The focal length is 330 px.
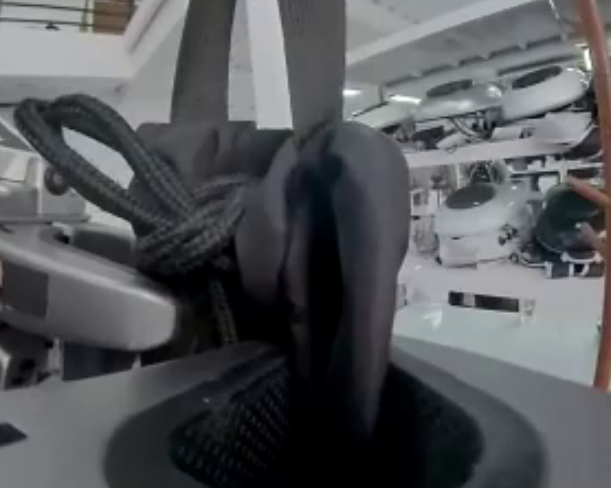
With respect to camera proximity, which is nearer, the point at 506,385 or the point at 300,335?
the point at 506,385

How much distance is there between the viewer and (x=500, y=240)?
3.568 feet

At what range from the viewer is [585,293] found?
793 millimetres

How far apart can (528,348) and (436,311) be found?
0.664 metres

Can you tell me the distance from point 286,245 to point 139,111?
15.190ft

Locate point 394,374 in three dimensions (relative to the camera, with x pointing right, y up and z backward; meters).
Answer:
(0.024, -0.037, -0.091)

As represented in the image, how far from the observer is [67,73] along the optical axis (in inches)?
104.93

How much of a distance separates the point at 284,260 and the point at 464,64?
1.825 m

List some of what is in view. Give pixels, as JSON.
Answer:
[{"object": "black cord handle", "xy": [117, 161]}]

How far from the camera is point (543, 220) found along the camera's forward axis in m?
1.038

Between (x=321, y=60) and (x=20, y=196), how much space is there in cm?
16.6

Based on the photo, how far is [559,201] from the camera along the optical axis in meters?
0.991

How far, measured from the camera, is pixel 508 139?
850 millimetres

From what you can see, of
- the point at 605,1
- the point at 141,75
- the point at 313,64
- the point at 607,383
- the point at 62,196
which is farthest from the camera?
the point at 141,75

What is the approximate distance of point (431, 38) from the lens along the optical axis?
987 mm

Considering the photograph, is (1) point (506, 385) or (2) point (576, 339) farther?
(2) point (576, 339)

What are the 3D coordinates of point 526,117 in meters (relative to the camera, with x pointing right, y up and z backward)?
(0.705, 0.376, -0.878)

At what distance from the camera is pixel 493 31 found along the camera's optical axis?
955mm
